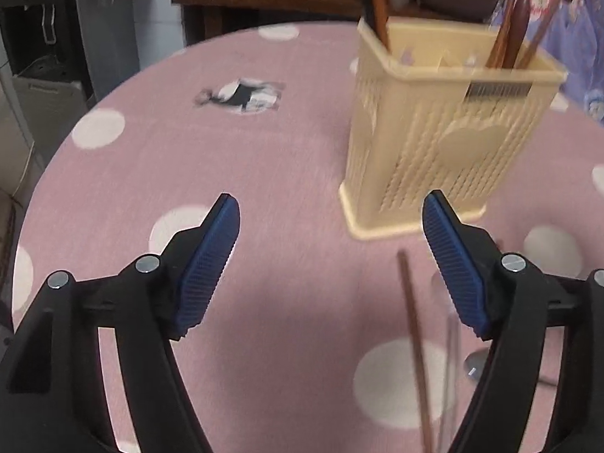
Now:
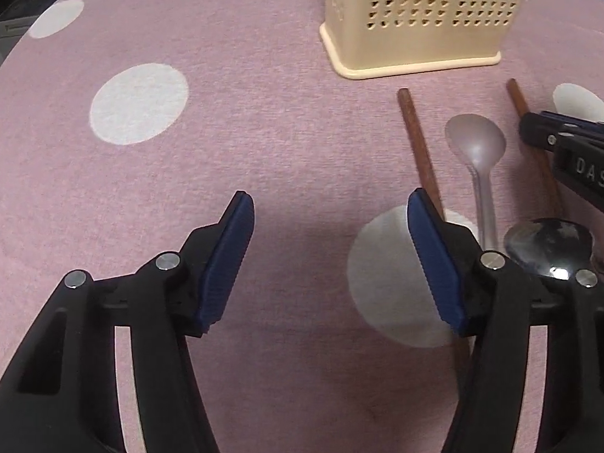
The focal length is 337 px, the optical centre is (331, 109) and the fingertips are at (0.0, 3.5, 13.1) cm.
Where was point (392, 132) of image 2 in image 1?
[391, 286]
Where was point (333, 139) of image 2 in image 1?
[347, 290]
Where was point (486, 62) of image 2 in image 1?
[473, 216]
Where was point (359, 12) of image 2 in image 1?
[373, 200]
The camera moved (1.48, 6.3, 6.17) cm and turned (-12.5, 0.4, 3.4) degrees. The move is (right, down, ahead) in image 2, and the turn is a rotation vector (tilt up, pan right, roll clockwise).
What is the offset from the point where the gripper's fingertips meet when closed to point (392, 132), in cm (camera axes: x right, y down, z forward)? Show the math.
In image 1: (391, 286)
Lens distortion: too large to triangulate
Depth ~ 18.3 cm
Right of the camera = (x - centre x) * depth / focal length = (392 - 331) * 18.3 / 337 = 3.3 cm
Down from the camera = (y - centre y) * depth / focal length = (132 - 109) * 18.3 / 337 = 1.2 cm
Offset = (right, down, depth) - fingertips = (3.3, 1.2, 18.3) - (0.0, 3.5, 13.1) = (3.3, -2.3, 5.2) cm
Between the fingers? no
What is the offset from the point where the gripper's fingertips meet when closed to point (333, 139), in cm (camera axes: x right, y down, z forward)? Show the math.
In image 1: (347, 290)
Lens distortion: too large to triangulate
Depth ~ 17.7 cm
Right of the camera = (x - centre x) * depth / focal length = (333 - 331) * 17.7 / 337 = 0.1 cm
Down from the camera = (y - centre y) * depth / focal length = (139 - 109) * 17.7 / 337 = 1.6 cm
Offset = (right, down, depth) - fingertips = (0.1, 1.6, 17.7) - (0.0, 3.5, 13.1) = (0.1, -1.9, 4.6) cm
Between the fingers? no
